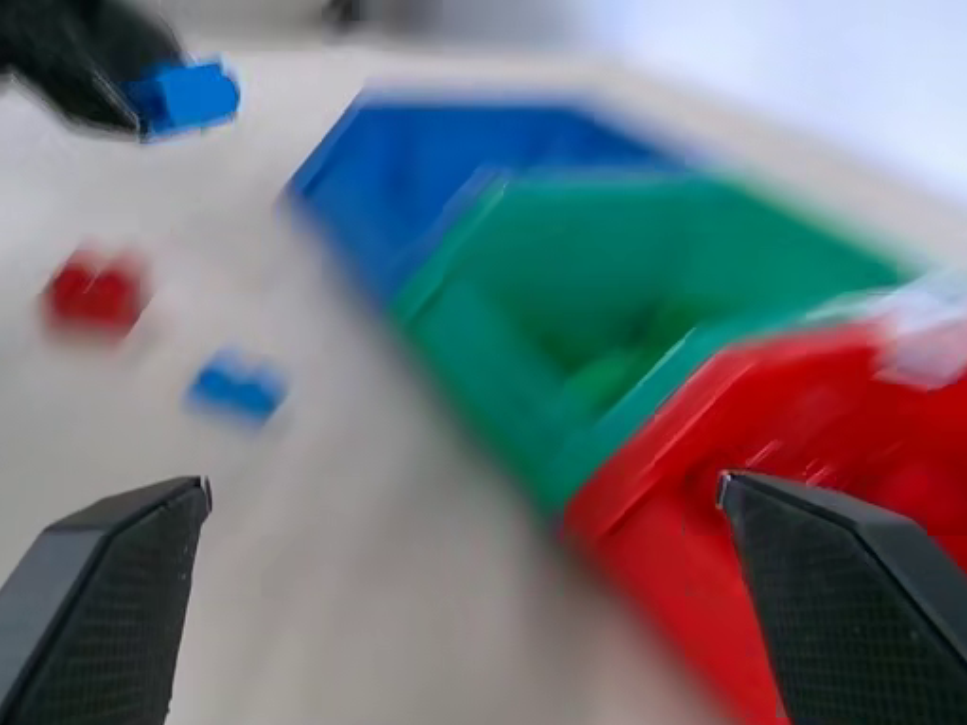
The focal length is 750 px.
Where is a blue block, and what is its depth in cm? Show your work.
Location: (180, 99)
Edges: (137, 108), (237, 87)
Size in the image = √((237 − 137)² + (108 − 87)²) = 102 px
True size ≈ 3.2 cm
Depth = focal length × true size ÷ size in the image = 750 × 3.2 ÷ 102 = 23.5 cm
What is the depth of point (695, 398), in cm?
20.7
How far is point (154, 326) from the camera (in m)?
0.321
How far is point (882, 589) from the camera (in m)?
0.068
